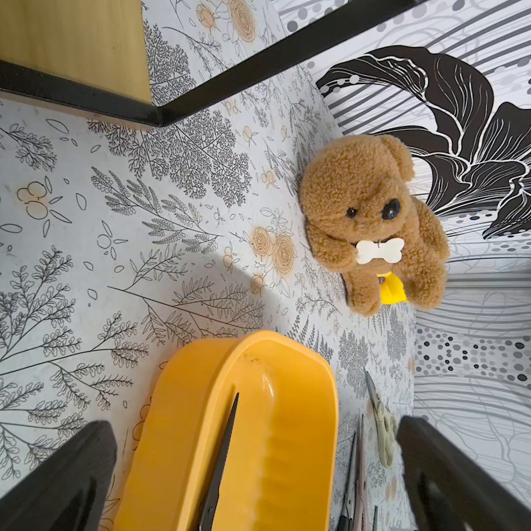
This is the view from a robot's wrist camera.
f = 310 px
The camera sees the black scissors at x=212, y=497 at a depth of 224 mm.
The side offset from the fingertips to the black scissors at x=212, y=497 works out to 27 mm to the left.
To line up on the black scissors at x=212, y=497, the camera view shows the gripper should go down.
